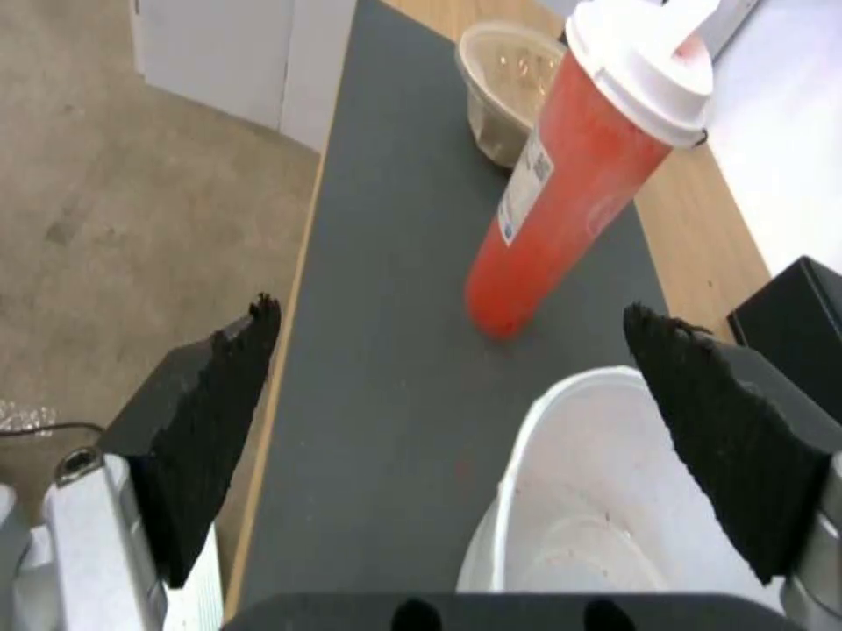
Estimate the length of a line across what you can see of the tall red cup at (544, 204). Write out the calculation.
Real size: about 17.2 cm
Endpoints: (467, 309), (622, 101)
Size in the image = sqrt((622 - 467)^2 + (309 - 101)^2) = 259 px
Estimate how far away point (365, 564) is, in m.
0.247
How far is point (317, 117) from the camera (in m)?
1.401
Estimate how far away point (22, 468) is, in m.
0.803
